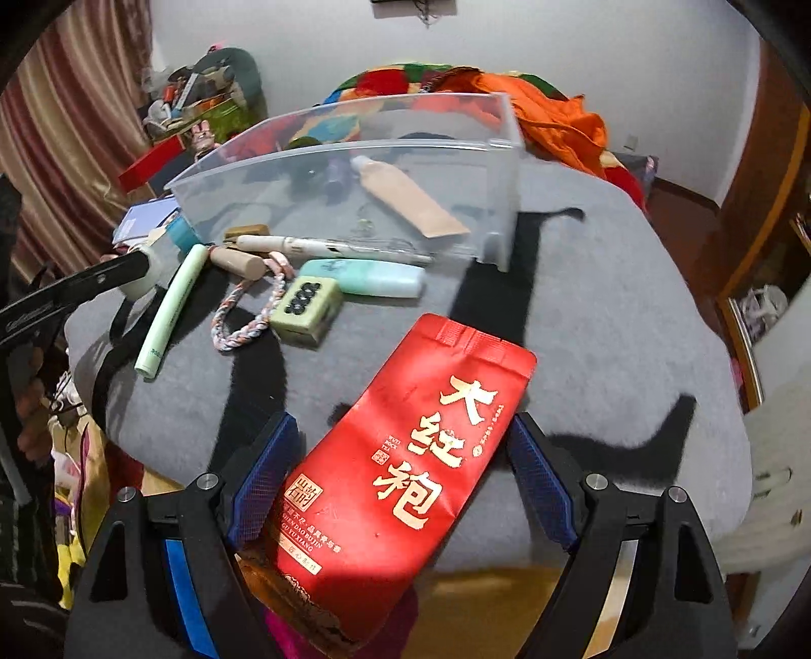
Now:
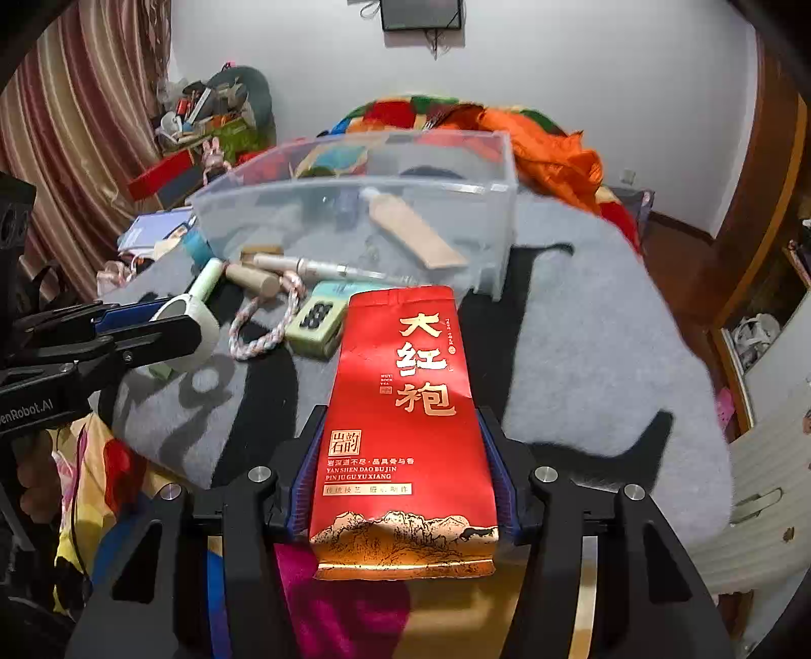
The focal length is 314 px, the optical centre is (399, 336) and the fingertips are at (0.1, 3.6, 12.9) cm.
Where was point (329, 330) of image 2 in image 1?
[317, 313]
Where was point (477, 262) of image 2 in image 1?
[480, 230]
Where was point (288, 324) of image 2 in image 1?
[273, 309]
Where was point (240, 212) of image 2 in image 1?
[225, 192]
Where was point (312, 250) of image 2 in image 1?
[301, 226]
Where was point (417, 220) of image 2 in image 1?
[413, 188]
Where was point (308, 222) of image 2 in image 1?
[297, 197]
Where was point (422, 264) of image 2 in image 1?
[419, 234]
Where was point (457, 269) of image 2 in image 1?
[459, 238]
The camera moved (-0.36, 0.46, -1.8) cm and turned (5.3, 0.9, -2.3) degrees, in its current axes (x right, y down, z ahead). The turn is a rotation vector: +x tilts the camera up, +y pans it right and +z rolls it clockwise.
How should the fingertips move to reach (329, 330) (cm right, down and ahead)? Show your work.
Match in image 1: (317, 313)
Lens distortion: small
Without the rotation = (317, 313) rotated by (-5.3, -0.9, 2.3) degrees = (312, 339)
Shift in x = 312 - 329 = -17 px
Pixels from centre = 312 - 399 = -87 px
Depth = (focal length · move right - pixels from centre · move ahead) / shift = (314 · (-0.36) - (-87) · (-1.8)) / (-17) = (-113.04 - 156.6) / (-17) = -269.64 / (-17) = 15.9 cm
Right of the camera = (x - centre x) · depth / focal length = (329 - 399) · 15.9 / 314 = -3.5 cm
Down from the camera = (y - centre y) · depth / focal length = (330 - 336) · 15.9 / 314 = -0.3 cm
Offset = (right, down, depth) - fingertips = (-3.5, -0.3, 15.9) - (0.1, 3.6, 12.9) = (-3.6, -3.9, 3.0) cm
Is that point where the fingertips would close? no
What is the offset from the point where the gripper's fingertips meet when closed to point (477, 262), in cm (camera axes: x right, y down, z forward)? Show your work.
Match in image 1: (480, 230)
Lens distortion: small
Without the rotation = (480, 230) rotated by (-5.3, -0.9, 2.3) degrees = (476, 265)
Shift in y = 265 - 262 = 3 px, too small to triangulate
Depth ≈ 18.2 cm
Right of the camera ≈ 4.7 cm
Down from the camera ≈ -4.4 cm
Offset = (right, down, depth) - fingertips = (4.7, -4.4, 18.2) - (0.1, 3.6, 12.9) = (4.6, -8.0, 5.3) cm
Is that point where the fingertips would close? no
